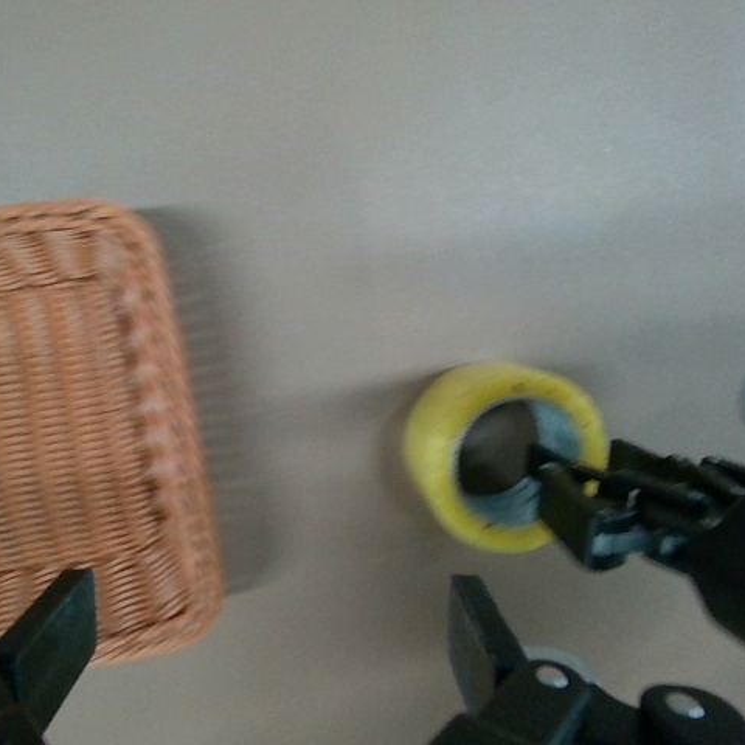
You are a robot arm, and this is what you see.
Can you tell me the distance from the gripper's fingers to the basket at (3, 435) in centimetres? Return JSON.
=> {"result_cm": 26.5}
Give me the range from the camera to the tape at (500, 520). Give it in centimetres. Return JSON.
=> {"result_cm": 35.8}
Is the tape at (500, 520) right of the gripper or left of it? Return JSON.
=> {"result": "right"}
